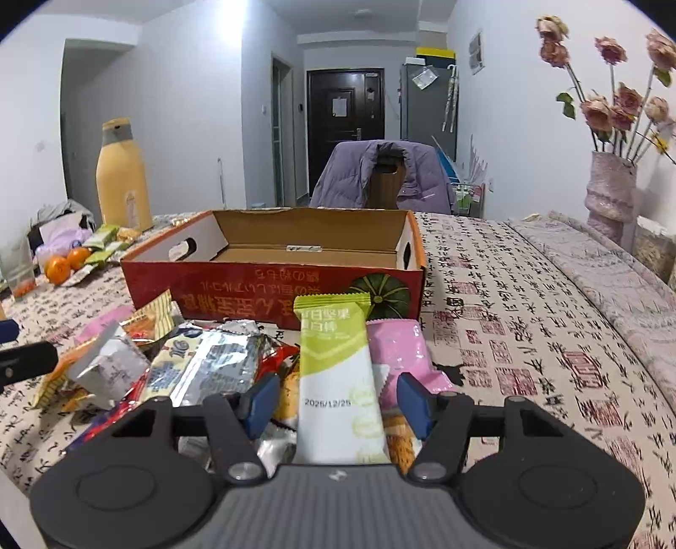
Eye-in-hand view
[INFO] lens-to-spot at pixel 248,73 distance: 2.3 meters
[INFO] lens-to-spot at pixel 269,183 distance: 3.3 meters
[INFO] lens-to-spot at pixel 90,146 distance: 2.6 meters
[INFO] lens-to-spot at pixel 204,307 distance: 0.3 meters
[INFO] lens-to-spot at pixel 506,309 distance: 0.3 meters
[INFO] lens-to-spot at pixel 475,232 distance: 0.6 meters
